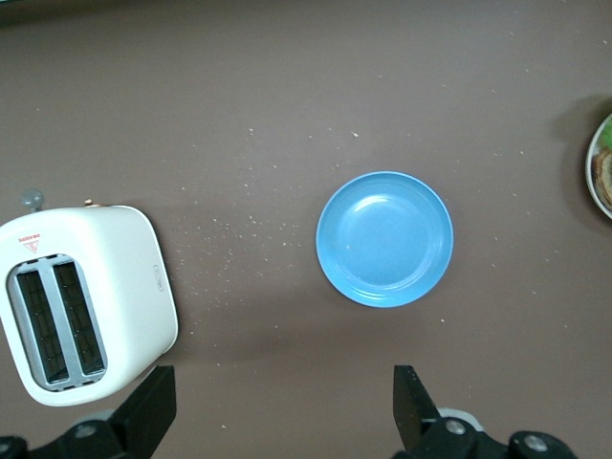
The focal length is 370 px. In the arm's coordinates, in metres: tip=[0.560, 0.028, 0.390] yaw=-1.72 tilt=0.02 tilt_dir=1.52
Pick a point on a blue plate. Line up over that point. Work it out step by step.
Blue plate: at (385, 227)
Where the gripper would land: (308, 251)
Offset right in the image ≈ 0.116 m
Offset up in the image ≈ 0.035 m
Image right, in the arm's axes = (cos(yaw), sin(yaw)) = (cos(-1.72), sin(-1.72)) = (-0.149, -0.989)
Image up, in the arm's axes = (-sin(yaw), cos(yaw)) = (0.989, -0.149)
Move = offset right × image right + offset up × image up = 0.116 × (-0.149, -0.989) + 0.035 × (0.989, -0.149) = (0.017, -0.120) m
Goal = tip + move = (0.560, 0.028) + (0.017, -0.120) = (0.577, -0.092) m
Length of the move = √(0.017² + (-0.120)²) = 0.121 m
Lined up before the move (within 0.02 m)? 0.121 ≥ 0.02, so no
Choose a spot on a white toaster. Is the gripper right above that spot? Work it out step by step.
White toaster: at (88, 313)
Where the gripper would land: (308, 251)
Offset right in the image ≈ -0.249 m
Offset up in the image ≈ -0.048 m
Image right, in the arm's axes = (cos(yaw), sin(yaw)) = (cos(-1.72), sin(-1.72)) = (-0.149, -0.989)
Image up, in the arm's axes = (-sin(yaw), cos(yaw)) = (0.989, -0.149)
Move = offset right × image right + offset up × image up = -0.249 × (-0.149, -0.989) + (-0.048) × (0.989, -0.149) = (-0.010, 0.253) m
Goal = tip + move = (0.560, 0.028) + (-0.010, 0.253) = (0.550, 0.281) m
Length of the move = √((-0.010)² + 0.253²) = 0.253 m
Lined up (within 0.02 m)? 0.253 ≥ 0.02, so no
